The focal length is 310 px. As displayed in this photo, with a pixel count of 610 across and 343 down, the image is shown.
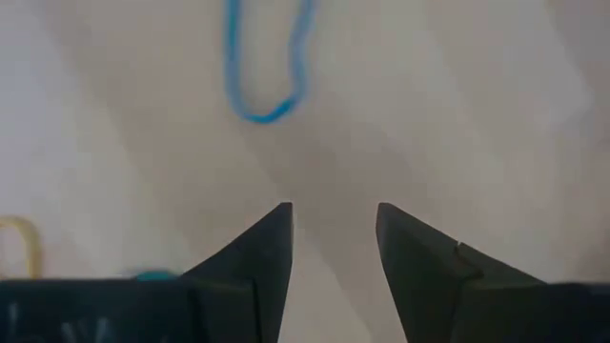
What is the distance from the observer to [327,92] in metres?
0.14

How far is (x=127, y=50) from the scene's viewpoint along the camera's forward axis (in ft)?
0.43

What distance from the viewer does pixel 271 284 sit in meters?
0.07

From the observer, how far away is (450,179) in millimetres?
139

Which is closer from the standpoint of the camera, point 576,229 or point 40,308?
point 40,308

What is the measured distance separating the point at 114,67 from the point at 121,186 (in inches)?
2.05

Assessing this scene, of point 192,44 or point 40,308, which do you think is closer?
point 40,308

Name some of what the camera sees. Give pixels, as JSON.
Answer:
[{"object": "blue band", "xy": [264, 57]}]

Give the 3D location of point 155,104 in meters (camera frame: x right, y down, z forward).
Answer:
(-0.065, -0.029, 0.135)

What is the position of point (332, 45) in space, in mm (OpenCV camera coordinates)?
(12, -53, 132)

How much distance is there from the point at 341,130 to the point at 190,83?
69mm

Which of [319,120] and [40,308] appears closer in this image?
[40,308]

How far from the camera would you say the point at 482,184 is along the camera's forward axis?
0.457 ft

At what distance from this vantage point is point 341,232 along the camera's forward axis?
14.2 cm

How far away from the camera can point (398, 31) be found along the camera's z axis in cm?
13.2

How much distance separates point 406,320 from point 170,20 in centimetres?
14.2

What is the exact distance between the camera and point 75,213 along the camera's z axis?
0.14m

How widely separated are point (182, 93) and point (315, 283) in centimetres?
10.4
